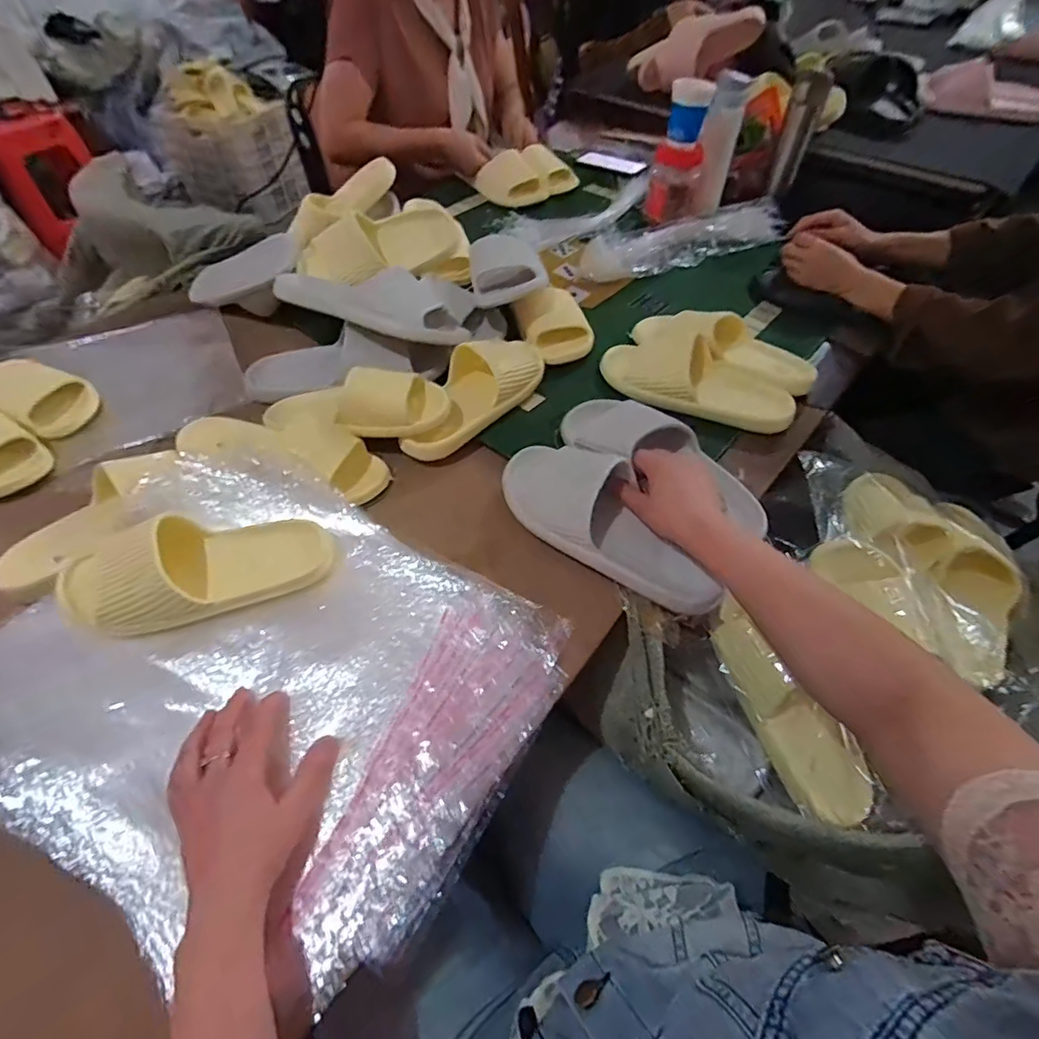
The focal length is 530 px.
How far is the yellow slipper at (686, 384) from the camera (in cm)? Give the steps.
Opposite edges: (601, 358), (796, 409)
Actual span across the line of sight: about 27.6 cm
Span in pixels = sqrt((796 - 601)^2 + (409 - 358)^2) = 202 px
Distance from the camera = focal length * actual span / span in pixels = 530 * 27.6 / 202 = 72.4 cm
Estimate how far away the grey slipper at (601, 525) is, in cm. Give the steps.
Opposite edges: (504, 468), (721, 591)
Actual span across the line of sight: about 26.5 cm
Span in pixels = sqrt((721 - 504)^2 + (591 - 468)^2) = 249 px
Distance from the camera = focal length * actual span / span in pixels = 530 * 26.5 / 249 = 56.4 cm
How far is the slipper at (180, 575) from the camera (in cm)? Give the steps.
Opposite edges: (62, 608), (324, 528)
Actual span across the line of sight: about 26.4 cm
Span in pixels = sqrt((324 - 62)^2 + (608 - 528)^2) = 274 px
Distance from the camera = focal length * actual span / span in pixels = 530 * 26.4 / 274 = 51.1 cm
